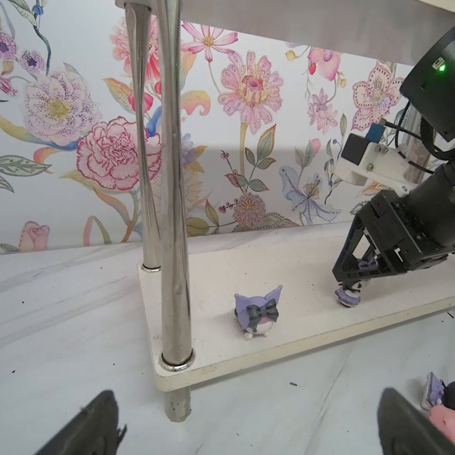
Measured from the purple figurine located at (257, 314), is the pink pig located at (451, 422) up or down in the camera frame?
down
what sideways direction should the pink pig move in to be centred in the image horizontally?
left
Name the horizontal side of the purple figurine, as seen in the picture, where the gripper is.
left
Picture the gripper moving 10 inches forward the way it points: would its fingertips end up short of the purple figurine? (Y/N)
N
